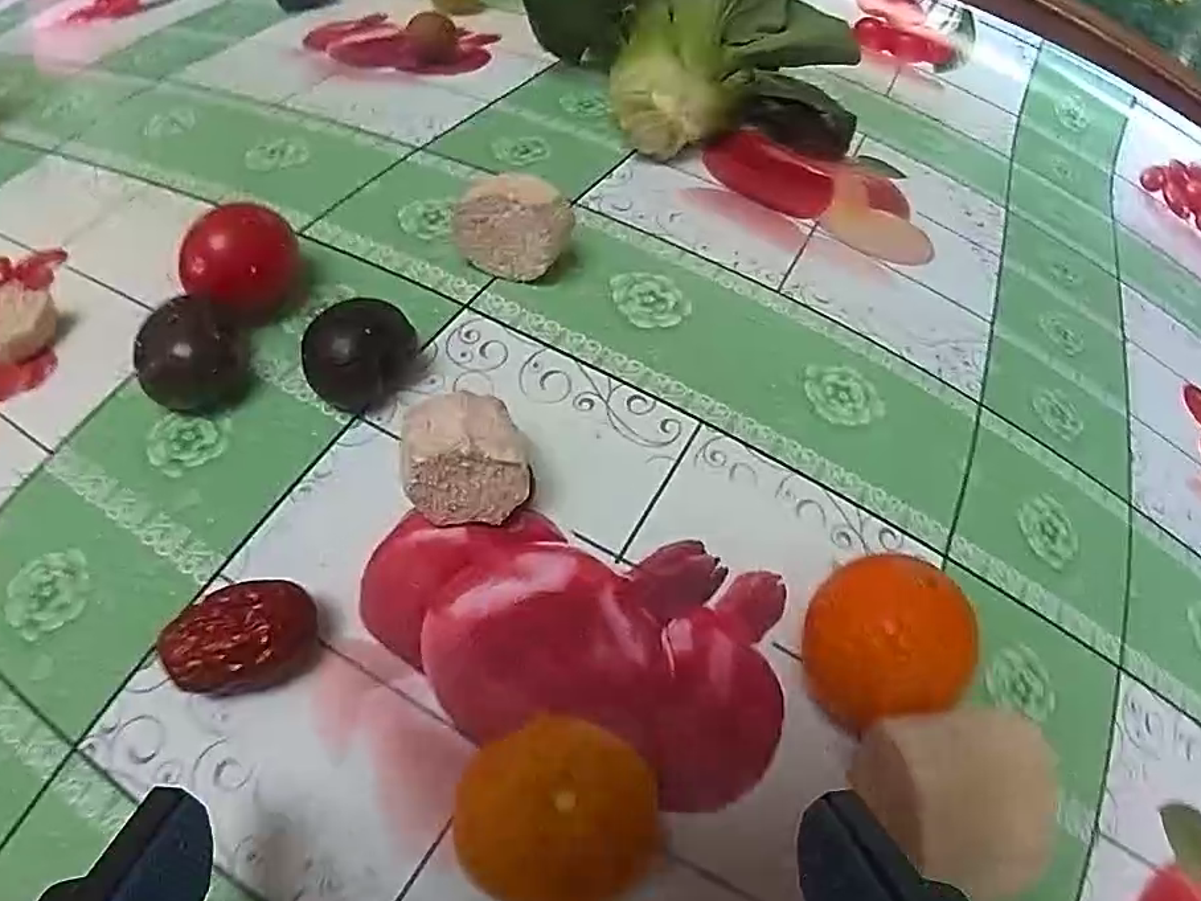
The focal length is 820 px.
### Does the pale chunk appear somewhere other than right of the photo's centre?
No.

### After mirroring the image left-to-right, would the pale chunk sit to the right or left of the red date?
Left.

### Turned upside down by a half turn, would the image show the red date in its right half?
Yes.

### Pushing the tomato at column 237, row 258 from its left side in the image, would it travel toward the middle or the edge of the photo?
The middle.

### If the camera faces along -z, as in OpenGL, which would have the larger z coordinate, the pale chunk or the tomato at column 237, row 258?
The pale chunk.

